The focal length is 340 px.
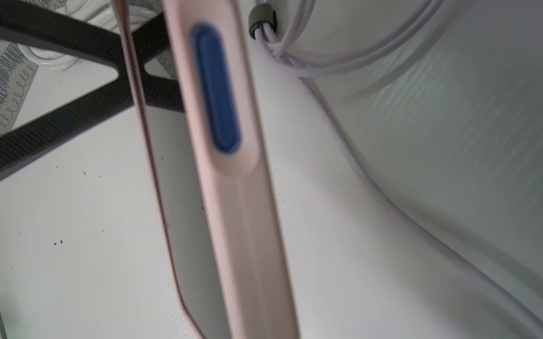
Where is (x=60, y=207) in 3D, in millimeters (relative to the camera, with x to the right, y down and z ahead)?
(-208, 34, 306)

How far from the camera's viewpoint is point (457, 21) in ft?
0.58

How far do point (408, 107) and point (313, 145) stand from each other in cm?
4.6

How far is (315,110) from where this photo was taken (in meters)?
0.20

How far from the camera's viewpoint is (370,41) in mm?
193

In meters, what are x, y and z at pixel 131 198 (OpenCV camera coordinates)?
(-0.111, 0.021, 0.256)

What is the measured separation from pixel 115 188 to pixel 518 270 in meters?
0.26

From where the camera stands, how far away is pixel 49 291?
0.28m

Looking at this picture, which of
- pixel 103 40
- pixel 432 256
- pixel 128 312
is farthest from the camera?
pixel 128 312

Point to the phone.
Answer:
(227, 234)

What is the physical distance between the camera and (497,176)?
0.15m

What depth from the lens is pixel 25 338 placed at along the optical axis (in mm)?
289

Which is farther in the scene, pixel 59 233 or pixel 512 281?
pixel 59 233

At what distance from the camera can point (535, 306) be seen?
135 millimetres

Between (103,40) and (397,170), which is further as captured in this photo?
(397,170)

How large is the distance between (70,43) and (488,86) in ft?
0.55

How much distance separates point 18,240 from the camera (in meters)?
0.34

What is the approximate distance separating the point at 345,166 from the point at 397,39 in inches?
2.40
